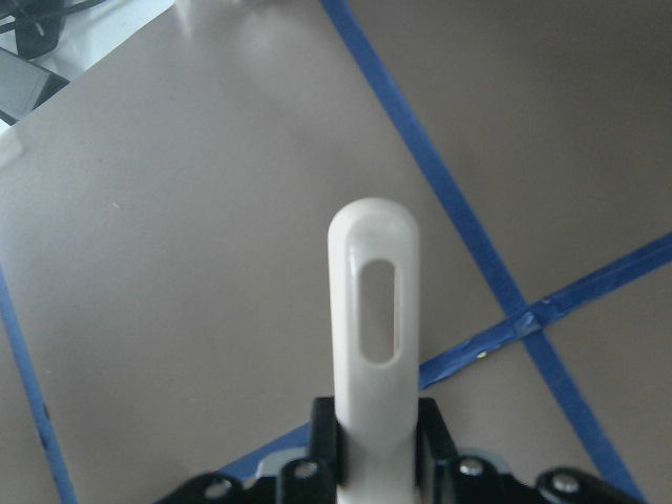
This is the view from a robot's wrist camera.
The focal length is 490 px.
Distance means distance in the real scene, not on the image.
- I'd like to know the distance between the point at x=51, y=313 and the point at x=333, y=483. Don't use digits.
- Twenty-two centimetres.
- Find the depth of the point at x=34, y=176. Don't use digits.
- Twenty-nine centimetres.
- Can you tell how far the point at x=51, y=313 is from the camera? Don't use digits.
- Twenty-seven centimetres.
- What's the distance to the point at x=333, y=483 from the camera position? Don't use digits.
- Twelve centimetres.
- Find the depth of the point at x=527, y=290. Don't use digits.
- Twenty centimetres.
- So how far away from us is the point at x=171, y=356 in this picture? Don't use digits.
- Twenty-five centimetres.
